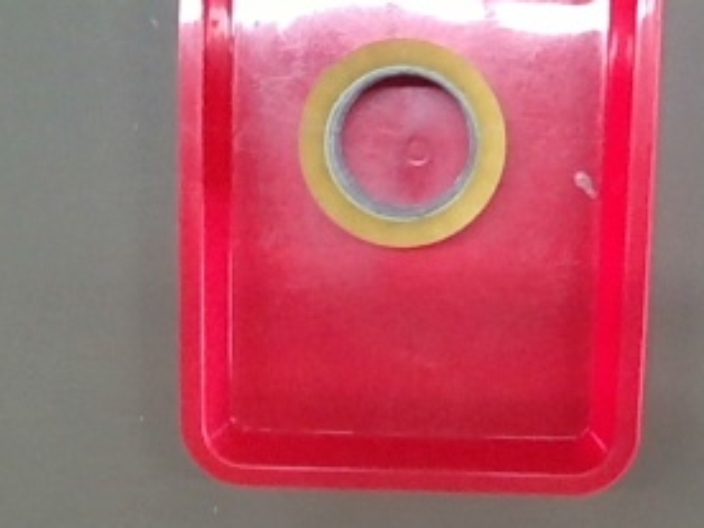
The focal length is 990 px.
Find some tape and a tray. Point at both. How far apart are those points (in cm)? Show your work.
Tape: at (399, 225), depth ≈ 53.8 cm
Tray: at (419, 77), depth ≈ 57.3 cm
Gap in the image plane ≈ 8.6 cm
Depth gap = 57.3 - 53.8 = 3.5 cm
Distance = √(gap in the image plane² + depth gap²) = √(8.6² + 3.5²) = 9.3 cm
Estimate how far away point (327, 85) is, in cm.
53.2
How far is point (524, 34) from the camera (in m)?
0.57
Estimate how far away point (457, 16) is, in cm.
57.0
